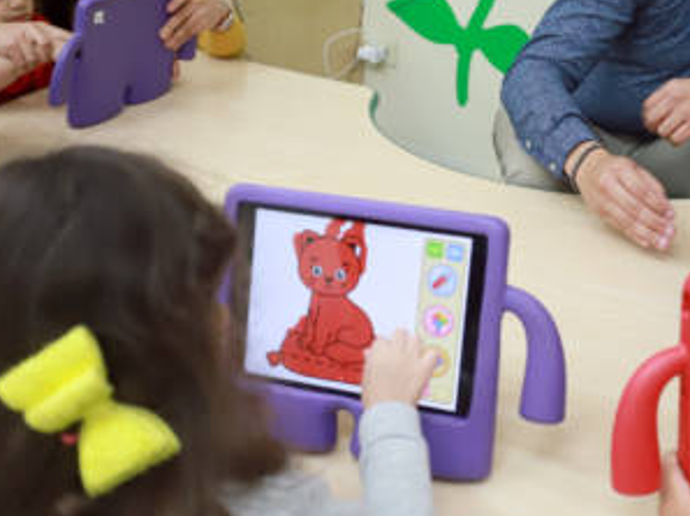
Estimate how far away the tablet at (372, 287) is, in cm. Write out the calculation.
Endpoints: (237, 332), (560, 332)
True size: about 29.8 cm
Size in the image = 560 - 237 = 323 px
Focal length: about 1030 px
Distance = focal length * true size / size in the image = 1030 * 29.8 / 323 = 95.0 cm
